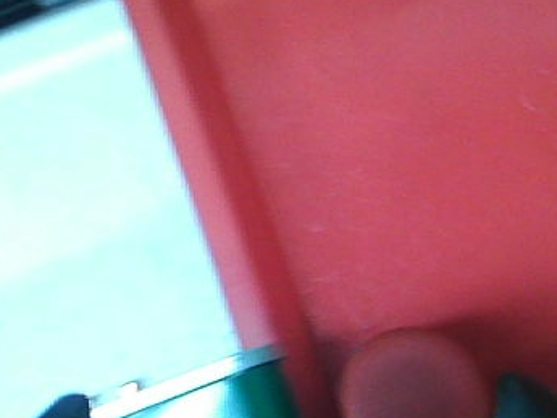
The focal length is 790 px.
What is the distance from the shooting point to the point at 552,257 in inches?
11.28

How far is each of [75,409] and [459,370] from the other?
5.02 inches

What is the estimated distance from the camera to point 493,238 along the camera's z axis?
292 millimetres

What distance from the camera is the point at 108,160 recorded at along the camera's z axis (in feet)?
1.05

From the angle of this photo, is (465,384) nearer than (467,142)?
Yes

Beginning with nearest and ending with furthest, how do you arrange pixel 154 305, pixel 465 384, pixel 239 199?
pixel 465 384 → pixel 239 199 → pixel 154 305

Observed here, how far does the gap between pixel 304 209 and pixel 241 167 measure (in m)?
0.03

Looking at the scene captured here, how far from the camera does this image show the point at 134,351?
0.30 meters

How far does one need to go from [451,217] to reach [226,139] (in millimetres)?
89

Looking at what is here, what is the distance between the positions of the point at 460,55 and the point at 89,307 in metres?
0.17

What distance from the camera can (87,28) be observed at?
335 millimetres

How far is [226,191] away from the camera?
27.8cm

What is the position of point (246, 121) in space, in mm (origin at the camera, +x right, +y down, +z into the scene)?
(-13, -34, 315)

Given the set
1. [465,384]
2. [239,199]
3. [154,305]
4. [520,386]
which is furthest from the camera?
[154,305]

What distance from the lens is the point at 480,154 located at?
0.30 meters

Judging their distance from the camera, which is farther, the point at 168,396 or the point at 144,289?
the point at 144,289

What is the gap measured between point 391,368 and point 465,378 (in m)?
0.02

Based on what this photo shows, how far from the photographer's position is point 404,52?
0.31m

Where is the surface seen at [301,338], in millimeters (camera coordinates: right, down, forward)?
(8, 46, 282)

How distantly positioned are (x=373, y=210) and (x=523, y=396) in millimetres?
199

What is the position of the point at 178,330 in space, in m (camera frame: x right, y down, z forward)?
(-0.038, 0.046, 0.301)

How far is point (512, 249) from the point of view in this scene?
0.29 meters

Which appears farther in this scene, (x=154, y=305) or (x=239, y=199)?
(x=154, y=305)
